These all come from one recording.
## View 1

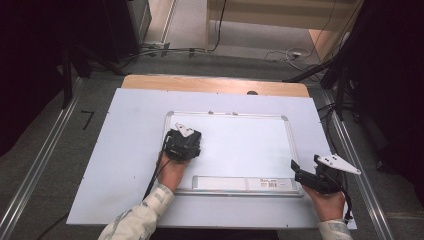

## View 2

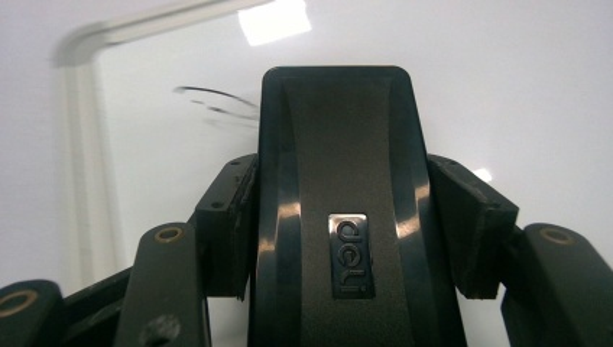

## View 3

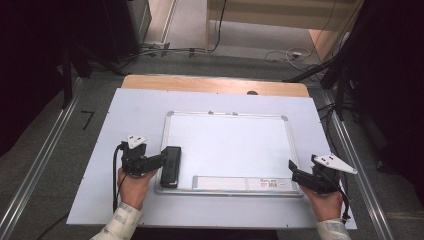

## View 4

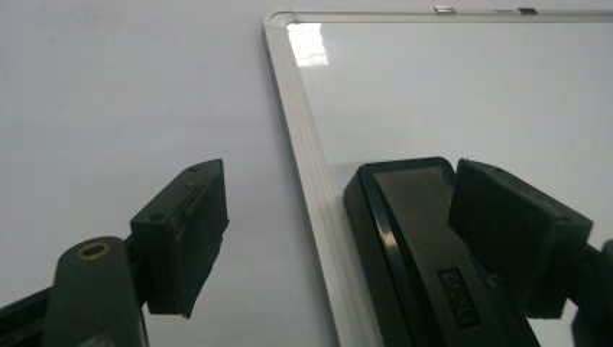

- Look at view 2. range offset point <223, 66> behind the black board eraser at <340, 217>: 6.7 centimeters.
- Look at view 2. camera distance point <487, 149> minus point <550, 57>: -2.2 centimeters.
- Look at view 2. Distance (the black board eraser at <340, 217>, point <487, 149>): 8.2 centimeters.
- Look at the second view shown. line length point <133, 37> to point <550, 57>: 20.1 centimeters.
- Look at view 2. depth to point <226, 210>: 6.6 centimeters.
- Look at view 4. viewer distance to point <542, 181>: 19.6 centimeters.
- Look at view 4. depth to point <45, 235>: 14.5 centimeters.
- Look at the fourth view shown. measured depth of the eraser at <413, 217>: 13.2 centimeters.
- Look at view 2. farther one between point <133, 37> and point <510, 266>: Point <133, 37>.
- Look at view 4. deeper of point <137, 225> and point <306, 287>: Point <306, 287>.
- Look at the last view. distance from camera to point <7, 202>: 15.0 centimeters.
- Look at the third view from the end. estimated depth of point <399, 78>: 9.9 centimeters.
